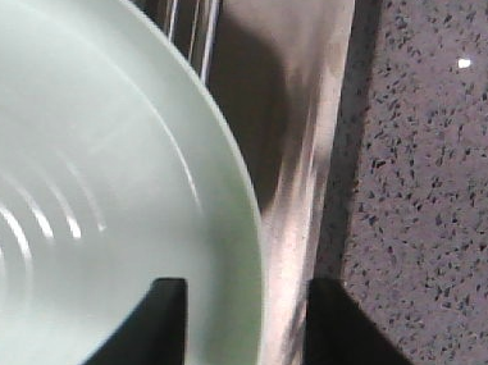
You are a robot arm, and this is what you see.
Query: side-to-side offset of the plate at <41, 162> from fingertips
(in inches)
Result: left 2.1 inches
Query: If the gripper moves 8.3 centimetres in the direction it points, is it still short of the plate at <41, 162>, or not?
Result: no
